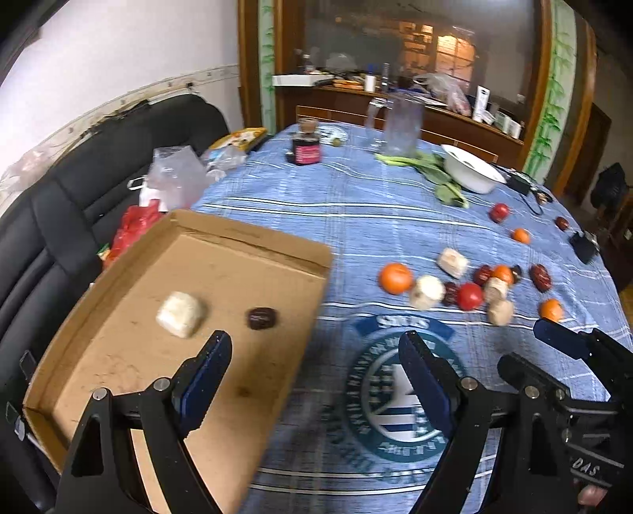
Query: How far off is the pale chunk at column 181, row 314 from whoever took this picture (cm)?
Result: 16.7 cm from the camera.
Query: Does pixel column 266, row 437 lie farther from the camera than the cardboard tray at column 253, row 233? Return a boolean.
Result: False
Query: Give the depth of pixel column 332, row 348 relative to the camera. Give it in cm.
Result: About 19.7 cm from the camera.
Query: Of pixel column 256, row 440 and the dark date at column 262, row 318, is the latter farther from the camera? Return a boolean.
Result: True
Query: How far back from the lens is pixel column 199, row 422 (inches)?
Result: Roughly 2.6 in from the viewpoint.
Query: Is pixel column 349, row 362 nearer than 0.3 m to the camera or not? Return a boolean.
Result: True
